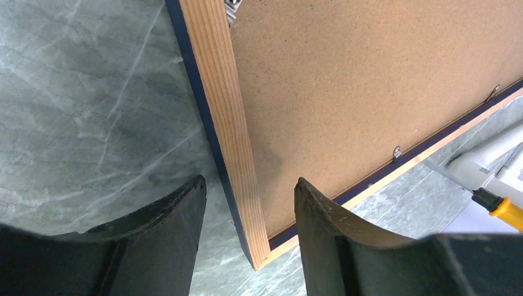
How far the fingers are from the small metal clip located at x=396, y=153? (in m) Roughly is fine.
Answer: 0.16 m
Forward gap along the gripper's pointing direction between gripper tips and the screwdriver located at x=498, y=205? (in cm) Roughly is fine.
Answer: 2 cm
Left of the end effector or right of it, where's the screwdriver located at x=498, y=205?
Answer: right
